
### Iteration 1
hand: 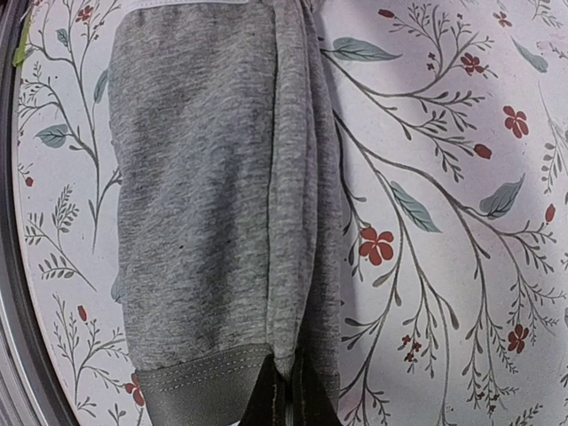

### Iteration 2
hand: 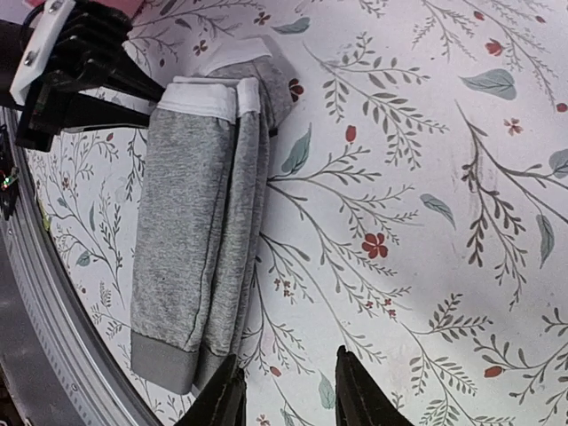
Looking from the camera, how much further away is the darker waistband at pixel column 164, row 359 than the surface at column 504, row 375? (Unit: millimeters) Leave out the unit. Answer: 46
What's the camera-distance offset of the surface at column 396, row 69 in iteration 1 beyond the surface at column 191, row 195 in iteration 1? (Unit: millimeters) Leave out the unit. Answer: 21
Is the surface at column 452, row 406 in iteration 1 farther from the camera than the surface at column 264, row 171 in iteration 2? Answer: No
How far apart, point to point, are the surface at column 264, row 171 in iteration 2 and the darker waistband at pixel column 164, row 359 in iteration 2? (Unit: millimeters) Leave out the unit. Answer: 133
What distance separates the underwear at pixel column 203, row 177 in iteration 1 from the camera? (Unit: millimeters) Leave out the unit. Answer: 101
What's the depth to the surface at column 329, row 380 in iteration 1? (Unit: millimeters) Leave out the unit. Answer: 103
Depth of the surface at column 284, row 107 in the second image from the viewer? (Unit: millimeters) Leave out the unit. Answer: 173
